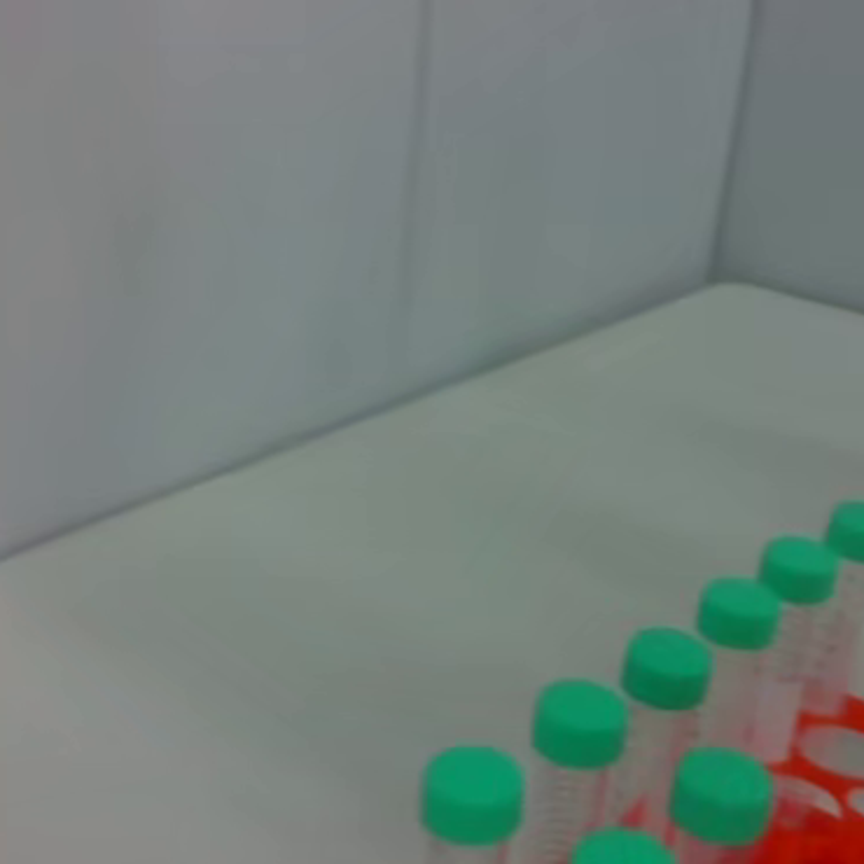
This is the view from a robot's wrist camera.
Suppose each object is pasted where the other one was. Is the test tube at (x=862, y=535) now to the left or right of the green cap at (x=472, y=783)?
left
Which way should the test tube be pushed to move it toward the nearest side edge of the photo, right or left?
right
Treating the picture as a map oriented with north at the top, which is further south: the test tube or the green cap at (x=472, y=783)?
the green cap
